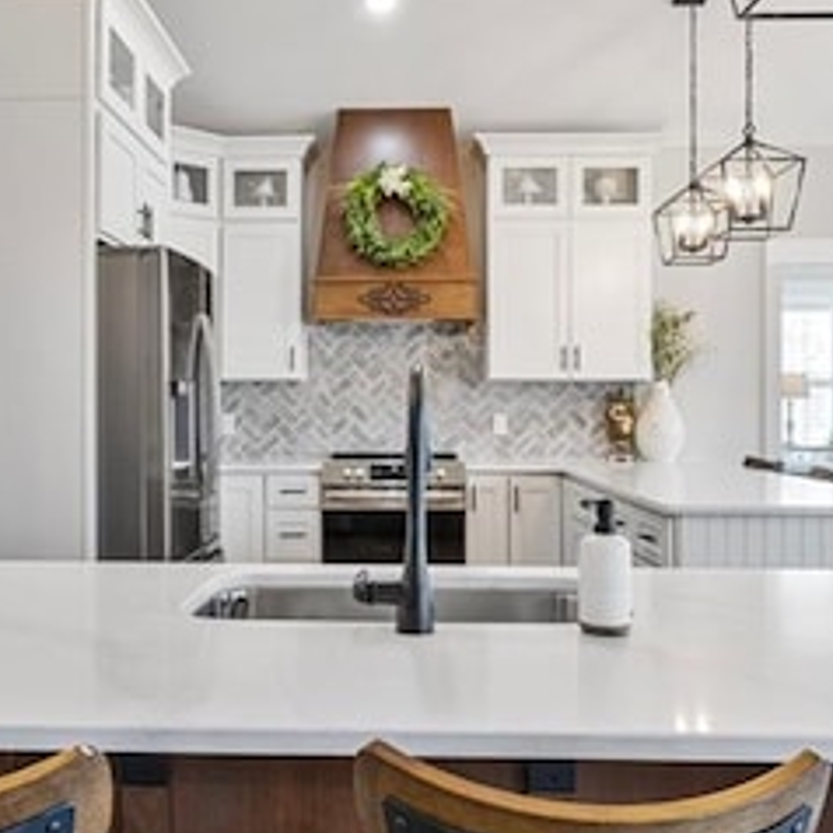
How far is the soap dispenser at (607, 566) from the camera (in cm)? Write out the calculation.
Opposite edges: (604, 496), (604, 635)
Physical size ≈ 21.7 cm
Size in pixels = 635 - 496 = 139 px
Focal length ≈ 1020 px
Depth = focal length × physical size / size in pixels = 1020 × 21.7 / 139 = 159.2 cm
